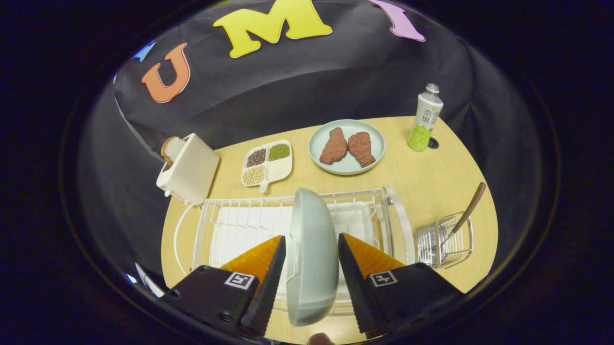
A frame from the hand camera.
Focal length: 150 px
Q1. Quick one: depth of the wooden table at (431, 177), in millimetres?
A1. 306 mm

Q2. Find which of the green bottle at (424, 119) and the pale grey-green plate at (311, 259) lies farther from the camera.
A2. the green bottle

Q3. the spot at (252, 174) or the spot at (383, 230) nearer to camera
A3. the spot at (383, 230)

